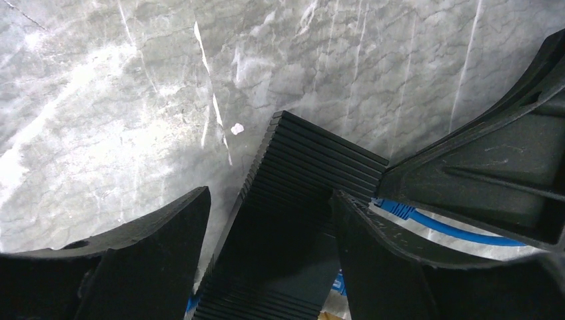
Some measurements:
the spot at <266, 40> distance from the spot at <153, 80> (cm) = 6.7
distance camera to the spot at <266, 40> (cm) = 16.4
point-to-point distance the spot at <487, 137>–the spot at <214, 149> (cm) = 14.1
